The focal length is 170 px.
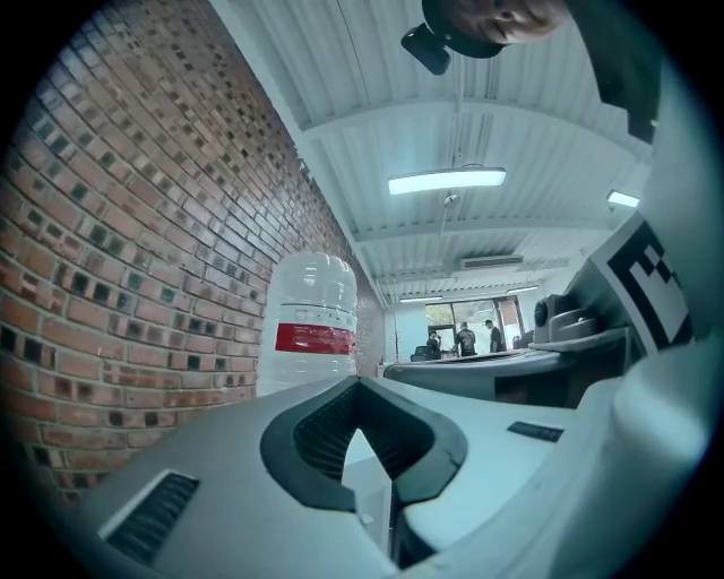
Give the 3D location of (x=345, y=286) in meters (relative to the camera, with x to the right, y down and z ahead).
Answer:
(-0.040, 0.003, 0.405)

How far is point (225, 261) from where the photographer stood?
1.770ft

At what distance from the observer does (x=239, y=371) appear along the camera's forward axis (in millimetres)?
538

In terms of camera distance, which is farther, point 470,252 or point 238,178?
point 470,252

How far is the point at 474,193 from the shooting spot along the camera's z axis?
6.104ft

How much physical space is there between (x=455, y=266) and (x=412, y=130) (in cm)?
281.9

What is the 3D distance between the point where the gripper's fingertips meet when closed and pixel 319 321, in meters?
0.240

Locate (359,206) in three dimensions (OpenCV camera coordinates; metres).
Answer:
(-0.041, -1.063, 2.170)

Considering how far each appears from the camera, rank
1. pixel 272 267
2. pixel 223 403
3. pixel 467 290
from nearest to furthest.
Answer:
pixel 223 403
pixel 272 267
pixel 467 290

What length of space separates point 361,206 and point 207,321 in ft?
7.057

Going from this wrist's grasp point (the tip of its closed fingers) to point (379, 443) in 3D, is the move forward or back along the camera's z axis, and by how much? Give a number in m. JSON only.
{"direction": "back", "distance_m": 0.035}

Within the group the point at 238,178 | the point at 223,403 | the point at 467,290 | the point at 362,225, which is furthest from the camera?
the point at 467,290

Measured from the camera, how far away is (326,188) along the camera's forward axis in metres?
1.477

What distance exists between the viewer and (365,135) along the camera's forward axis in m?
1.306

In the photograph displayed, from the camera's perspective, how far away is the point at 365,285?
3100 millimetres

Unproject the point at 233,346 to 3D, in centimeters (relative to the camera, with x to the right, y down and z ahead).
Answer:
(-48.6, 23.3, 53.5)

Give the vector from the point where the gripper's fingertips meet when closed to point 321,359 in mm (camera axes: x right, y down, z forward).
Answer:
(-85, 88, 197)

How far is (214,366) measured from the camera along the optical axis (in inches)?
17.38

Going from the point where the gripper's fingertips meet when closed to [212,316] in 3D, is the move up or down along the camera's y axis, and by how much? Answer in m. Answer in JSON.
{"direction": "down", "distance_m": 0.052}

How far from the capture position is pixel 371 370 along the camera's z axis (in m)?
2.892

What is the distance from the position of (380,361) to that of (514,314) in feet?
14.673

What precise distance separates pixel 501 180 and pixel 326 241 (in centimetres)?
179.9

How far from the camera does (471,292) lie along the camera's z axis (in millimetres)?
4468

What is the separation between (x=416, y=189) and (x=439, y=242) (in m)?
1.609

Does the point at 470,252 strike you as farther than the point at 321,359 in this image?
Yes

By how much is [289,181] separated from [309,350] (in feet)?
3.581

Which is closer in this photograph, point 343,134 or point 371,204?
point 343,134
